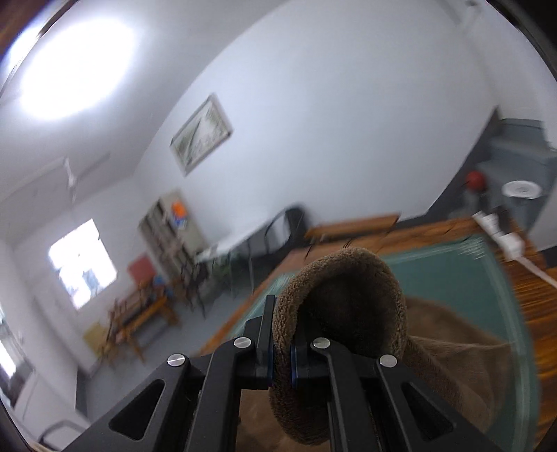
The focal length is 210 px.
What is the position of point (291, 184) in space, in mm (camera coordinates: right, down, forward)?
(110, -643, 2220)

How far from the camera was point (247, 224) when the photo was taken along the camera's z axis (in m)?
2.811

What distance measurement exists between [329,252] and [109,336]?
346.6 cm

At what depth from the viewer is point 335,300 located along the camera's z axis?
111 millimetres

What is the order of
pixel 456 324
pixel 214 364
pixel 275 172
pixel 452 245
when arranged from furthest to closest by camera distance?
pixel 275 172, pixel 452 245, pixel 456 324, pixel 214 364

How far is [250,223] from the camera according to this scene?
9.147 ft

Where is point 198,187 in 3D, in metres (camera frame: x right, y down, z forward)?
(-1.232, -0.835, 2.920)

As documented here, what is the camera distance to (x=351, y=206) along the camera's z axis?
2034 millimetres

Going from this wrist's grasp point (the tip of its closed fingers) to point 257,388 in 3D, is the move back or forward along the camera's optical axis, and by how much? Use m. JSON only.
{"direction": "back", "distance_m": 0.066}

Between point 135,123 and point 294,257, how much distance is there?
3.066 meters

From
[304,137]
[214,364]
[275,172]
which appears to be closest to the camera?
[214,364]

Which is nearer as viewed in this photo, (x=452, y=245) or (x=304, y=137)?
(x=452, y=245)

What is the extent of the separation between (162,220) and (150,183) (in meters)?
0.989

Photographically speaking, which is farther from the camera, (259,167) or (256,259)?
(256,259)

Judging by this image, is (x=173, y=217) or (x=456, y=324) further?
(x=173, y=217)

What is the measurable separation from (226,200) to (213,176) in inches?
15.05

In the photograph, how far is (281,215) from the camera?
247.6cm

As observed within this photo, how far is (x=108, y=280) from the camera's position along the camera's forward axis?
10.116ft

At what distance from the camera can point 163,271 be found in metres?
3.977

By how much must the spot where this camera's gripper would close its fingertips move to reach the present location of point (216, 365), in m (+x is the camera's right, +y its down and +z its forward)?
(-0.023, 0.004, -0.068)

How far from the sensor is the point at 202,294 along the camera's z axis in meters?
3.233

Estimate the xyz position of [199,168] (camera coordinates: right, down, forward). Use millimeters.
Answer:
(-1152, -1074, 2720)

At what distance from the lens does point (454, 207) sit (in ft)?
4.842

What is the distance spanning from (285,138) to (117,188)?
3.736 metres

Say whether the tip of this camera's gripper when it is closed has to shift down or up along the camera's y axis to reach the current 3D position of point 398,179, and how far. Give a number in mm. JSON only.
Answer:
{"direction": "up", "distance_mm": 625}

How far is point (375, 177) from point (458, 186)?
32.60 inches

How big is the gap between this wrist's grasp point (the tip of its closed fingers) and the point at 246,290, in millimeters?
2677
